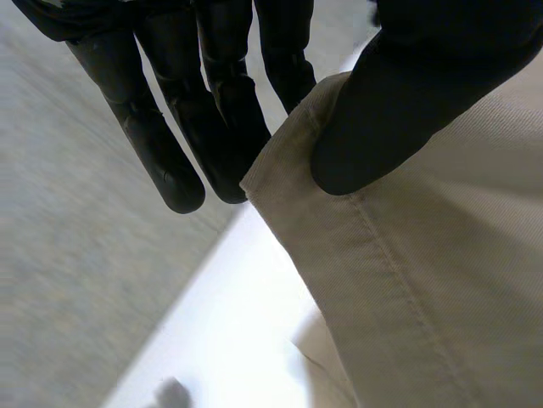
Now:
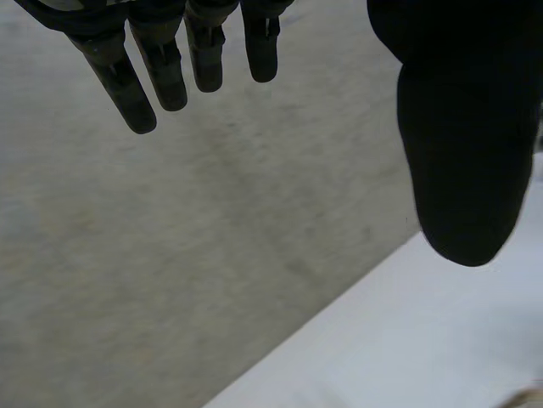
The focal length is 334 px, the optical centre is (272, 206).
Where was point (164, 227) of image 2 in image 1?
[43, 191]
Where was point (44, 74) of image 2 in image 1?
out of view
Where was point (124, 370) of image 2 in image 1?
[55, 341]
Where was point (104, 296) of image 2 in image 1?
[1, 280]
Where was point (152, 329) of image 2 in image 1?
[70, 294]
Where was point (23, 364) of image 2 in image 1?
out of view
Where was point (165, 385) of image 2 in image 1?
[105, 338]
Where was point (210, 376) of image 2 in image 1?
[147, 314]
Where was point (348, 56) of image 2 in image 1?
out of view
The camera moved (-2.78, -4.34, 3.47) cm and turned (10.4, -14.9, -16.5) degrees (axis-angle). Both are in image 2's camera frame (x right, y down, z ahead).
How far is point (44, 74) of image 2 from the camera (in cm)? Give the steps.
In image 1: out of view, so can't triangulate
Depth ~ 60.4 cm
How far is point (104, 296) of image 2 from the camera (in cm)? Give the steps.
In image 1: (1, 280)
Lens distortion: small
With the camera's turn undone = (1, 280) rotated by (-10.4, 14.9, 16.5) degrees = (99, 268)
Disparity in y = 268 - 296 = -28 px
Pixels from centre = 268 - 206 = 62 px
Depth = (focal length * move down - pixels from centre * move ahead) / disparity = (334 * (-4.34) - 62 * 3.47) / (-28) = (-1449.56 - 215.14) / (-28) = -1664.7 / (-28) = 59.5 cm
